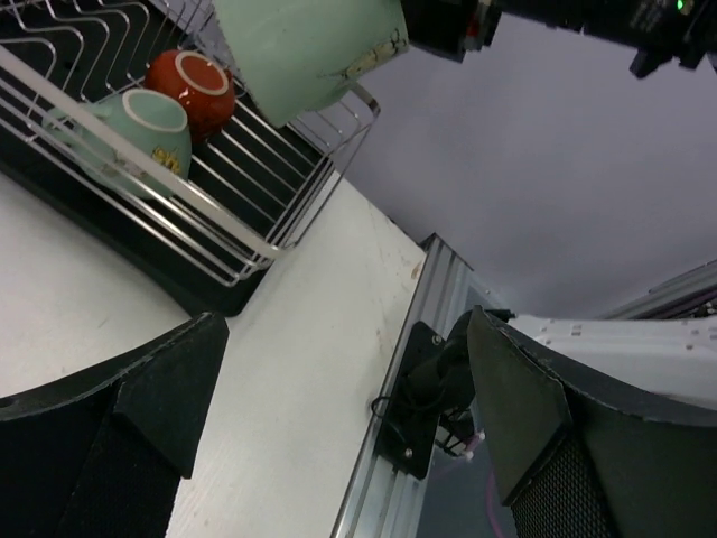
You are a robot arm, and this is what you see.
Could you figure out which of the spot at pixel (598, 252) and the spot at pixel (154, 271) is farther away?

the spot at pixel (598, 252)

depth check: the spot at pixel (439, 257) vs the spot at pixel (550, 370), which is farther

the spot at pixel (439, 257)

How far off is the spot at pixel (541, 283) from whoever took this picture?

0.75 m

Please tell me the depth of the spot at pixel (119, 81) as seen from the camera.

0.45 m

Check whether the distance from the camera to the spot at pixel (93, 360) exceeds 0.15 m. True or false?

true

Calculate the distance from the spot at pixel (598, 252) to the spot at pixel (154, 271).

0.63 m

